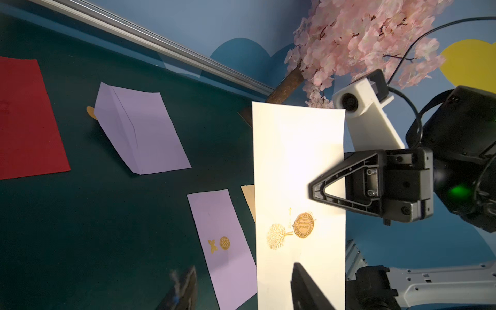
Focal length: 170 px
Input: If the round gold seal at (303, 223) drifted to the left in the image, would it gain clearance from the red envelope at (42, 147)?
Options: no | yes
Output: no
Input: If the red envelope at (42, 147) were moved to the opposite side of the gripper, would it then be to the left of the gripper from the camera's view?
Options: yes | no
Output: no
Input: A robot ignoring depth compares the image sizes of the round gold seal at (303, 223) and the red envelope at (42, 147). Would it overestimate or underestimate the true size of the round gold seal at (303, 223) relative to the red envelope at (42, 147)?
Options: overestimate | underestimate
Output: overestimate
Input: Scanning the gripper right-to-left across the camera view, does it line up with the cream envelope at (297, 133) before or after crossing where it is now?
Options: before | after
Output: before
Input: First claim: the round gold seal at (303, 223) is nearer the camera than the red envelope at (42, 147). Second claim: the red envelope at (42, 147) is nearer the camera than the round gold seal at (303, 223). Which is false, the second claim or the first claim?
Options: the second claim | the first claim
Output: the second claim
